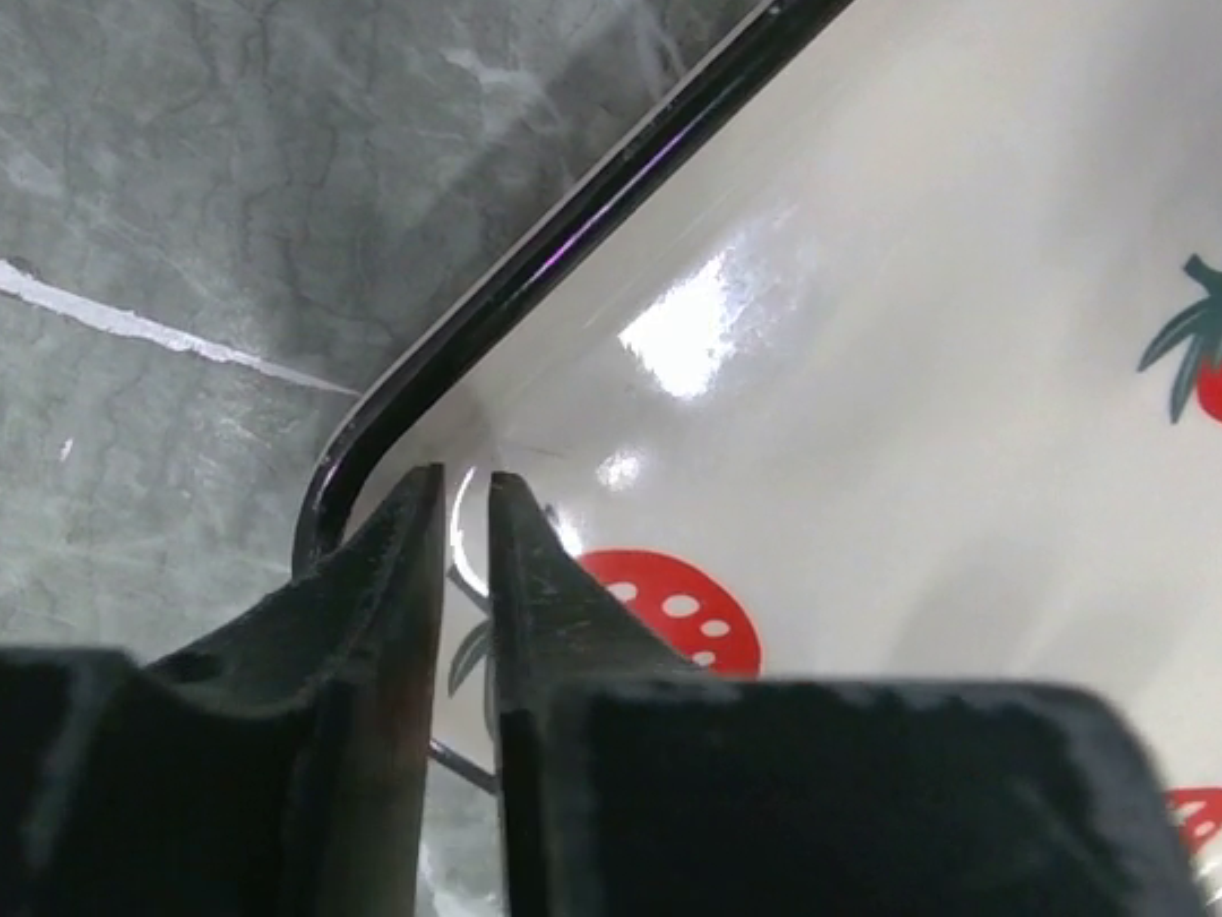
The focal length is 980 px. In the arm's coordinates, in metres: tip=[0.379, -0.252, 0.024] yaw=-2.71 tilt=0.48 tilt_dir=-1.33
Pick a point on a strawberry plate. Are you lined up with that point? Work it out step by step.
Strawberry plate: pixel (958, 363)
Spot straight below the gripper: (464, 468)
Offset right in the image ≈ 0.081 m
Offset up in the image ≈ 0.014 m
Image right, in the arm's axes = (cos(yaw), sin(yaw)) = (cos(-2.71), sin(-2.71)) = (-0.908, -0.418)
Image up, in the arm's axes = (-sin(yaw), cos(yaw)) = (0.418, -0.908)
Move = offset right · image right + offset up · image up = 0.081 · (-0.908, -0.418) + 0.014 · (0.418, -0.908) = (-0.068, -0.047) m
Target = tip + move = (0.379, -0.252) + (-0.068, -0.047) = (0.311, -0.299) m
Distance to move = √((-0.068)² + (-0.047)²) = 0.083 m
Lined up (within 0.02 m)? 0.083 ≥ 0.02, so no
